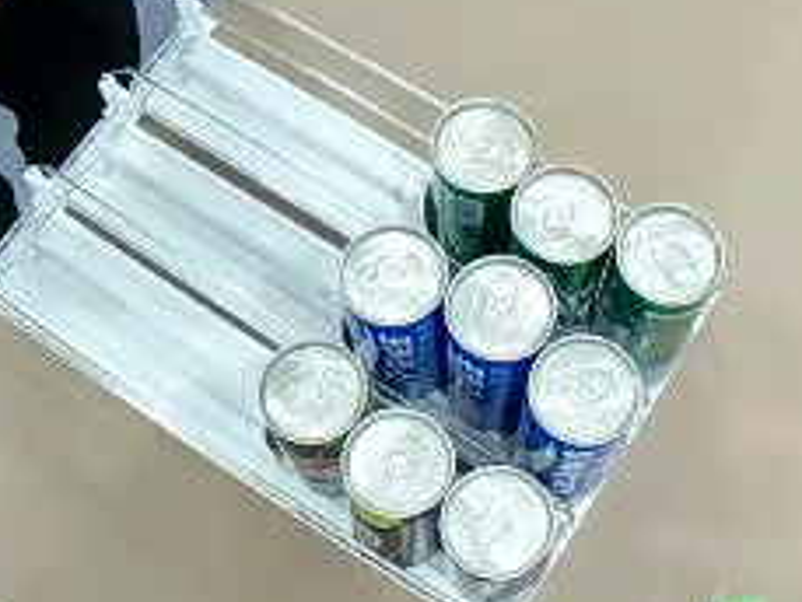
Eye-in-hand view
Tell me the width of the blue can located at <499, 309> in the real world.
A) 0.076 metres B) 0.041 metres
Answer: B
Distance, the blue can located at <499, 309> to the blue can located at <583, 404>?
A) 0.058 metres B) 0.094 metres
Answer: A
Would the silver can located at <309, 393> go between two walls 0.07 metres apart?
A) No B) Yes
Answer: B
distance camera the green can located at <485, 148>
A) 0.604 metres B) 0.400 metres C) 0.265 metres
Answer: A
